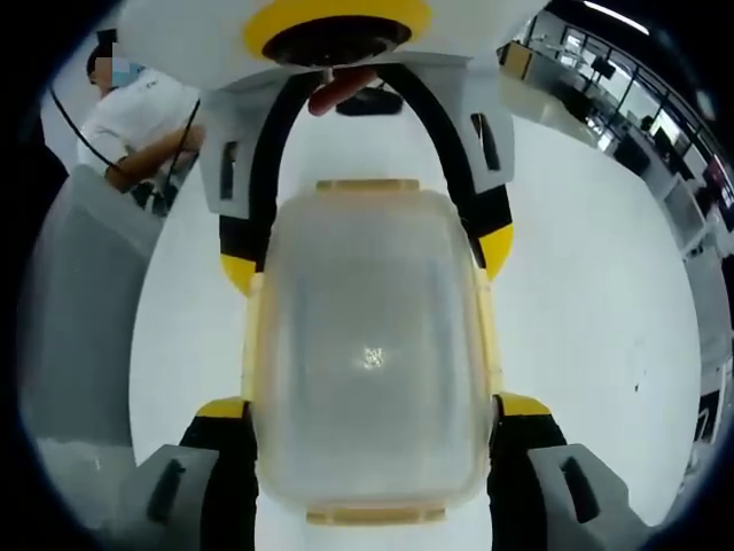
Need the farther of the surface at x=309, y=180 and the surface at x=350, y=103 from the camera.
the surface at x=350, y=103

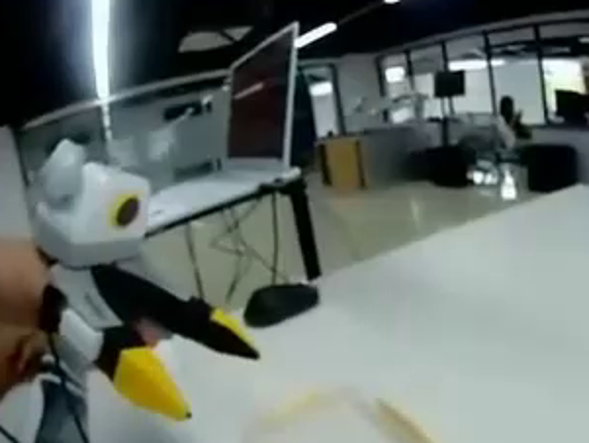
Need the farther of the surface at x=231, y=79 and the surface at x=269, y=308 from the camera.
the surface at x=231, y=79

